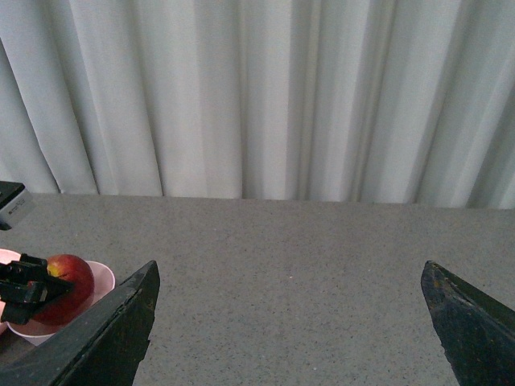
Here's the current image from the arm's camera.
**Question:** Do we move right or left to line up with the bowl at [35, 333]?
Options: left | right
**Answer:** left

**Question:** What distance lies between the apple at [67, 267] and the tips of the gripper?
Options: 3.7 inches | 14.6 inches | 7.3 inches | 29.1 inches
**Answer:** 14.6 inches

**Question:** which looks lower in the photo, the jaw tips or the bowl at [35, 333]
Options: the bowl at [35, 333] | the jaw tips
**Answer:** the bowl at [35, 333]

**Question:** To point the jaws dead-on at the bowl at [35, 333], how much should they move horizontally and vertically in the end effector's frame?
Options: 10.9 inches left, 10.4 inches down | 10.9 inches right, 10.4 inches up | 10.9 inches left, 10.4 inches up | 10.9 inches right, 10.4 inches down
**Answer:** 10.9 inches left, 10.4 inches down

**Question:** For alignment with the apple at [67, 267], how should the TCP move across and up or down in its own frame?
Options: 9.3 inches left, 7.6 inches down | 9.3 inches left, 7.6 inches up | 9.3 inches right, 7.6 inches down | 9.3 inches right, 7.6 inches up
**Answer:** 9.3 inches left, 7.6 inches down

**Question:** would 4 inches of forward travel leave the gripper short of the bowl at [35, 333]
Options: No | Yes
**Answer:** Yes

